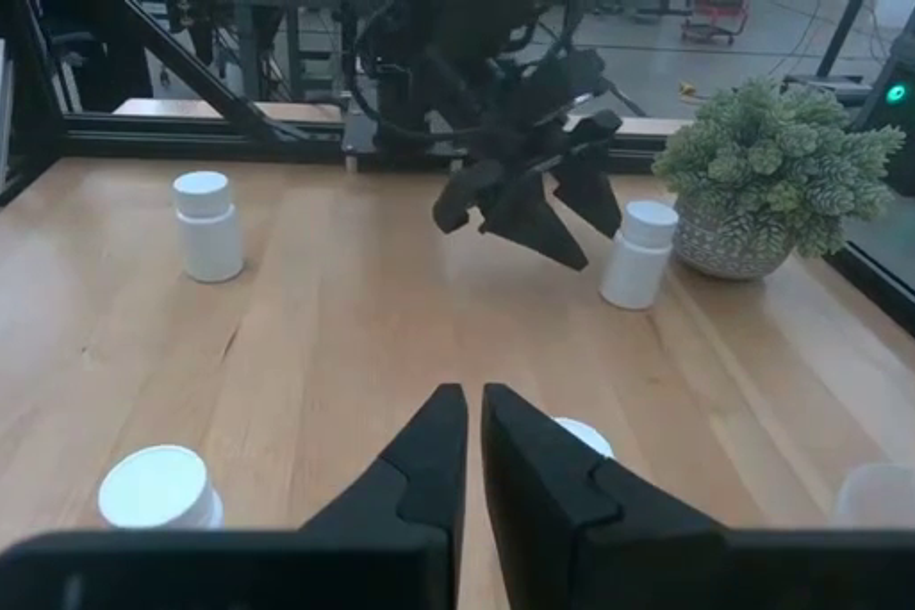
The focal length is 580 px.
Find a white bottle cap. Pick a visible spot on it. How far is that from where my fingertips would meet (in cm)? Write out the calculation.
Where the fingertips would meet: at (478, 421), depth ≈ 10.9 cm
White bottle cap: at (157, 491), depth ≈ 19.9 cm
Forward = object depth - fingertip depth = 19.9 - 10.9 = 9.0 cm
Right of the fingertips ≈ -10.2 cm
Down from the fingertips ≈ 4.0 cm
Total distance = sqrt(forward^2 + right^2 + down^2) = sqrt(9.0^2 + (-10.2)^2 + 4.0^2) = 14.2 cm
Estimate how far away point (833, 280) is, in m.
0.472
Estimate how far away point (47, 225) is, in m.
0.472
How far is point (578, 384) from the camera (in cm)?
35.6
